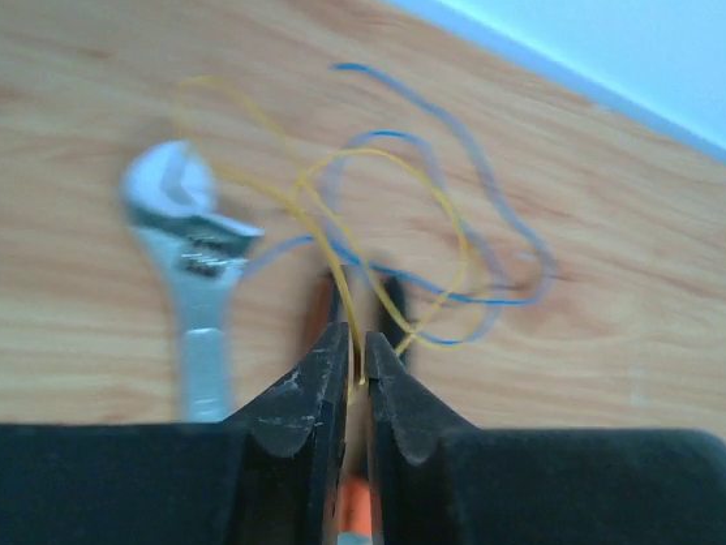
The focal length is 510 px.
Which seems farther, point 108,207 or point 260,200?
point 260,200

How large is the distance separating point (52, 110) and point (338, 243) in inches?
5.93

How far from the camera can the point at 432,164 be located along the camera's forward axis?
31.4 centimetres

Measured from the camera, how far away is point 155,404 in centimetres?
23.5

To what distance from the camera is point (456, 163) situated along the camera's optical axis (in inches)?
12.69

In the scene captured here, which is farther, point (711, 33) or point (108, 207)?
point (711, 33)

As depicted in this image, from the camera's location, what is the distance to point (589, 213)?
369 mm

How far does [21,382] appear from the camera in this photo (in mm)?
214

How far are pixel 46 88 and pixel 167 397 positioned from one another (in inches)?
6.00

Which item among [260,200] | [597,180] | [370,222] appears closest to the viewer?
[260,200]

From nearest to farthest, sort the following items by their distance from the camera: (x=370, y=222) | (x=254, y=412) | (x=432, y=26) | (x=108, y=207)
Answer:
(x=254, y=412) → (x=108, y=207) → (x=370, y=222) → (x=432, y=26)

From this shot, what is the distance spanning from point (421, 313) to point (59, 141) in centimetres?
20.6

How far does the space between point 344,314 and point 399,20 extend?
0.608 ft

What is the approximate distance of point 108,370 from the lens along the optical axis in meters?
0.228

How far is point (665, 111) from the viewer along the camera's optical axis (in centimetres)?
42.4

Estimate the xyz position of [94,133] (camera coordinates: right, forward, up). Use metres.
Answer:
(-0.126, 0.235, 0.065)

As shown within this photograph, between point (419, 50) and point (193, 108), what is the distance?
0.147 metres

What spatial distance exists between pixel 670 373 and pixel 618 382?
2.28 inches

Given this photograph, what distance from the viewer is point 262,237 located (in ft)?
0.868

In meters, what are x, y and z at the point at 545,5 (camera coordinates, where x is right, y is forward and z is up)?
(0.119, 0.332, 0.174)

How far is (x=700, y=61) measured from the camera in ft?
1.185

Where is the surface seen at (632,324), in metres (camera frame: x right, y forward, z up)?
(0.200, 0.377, -0.038)
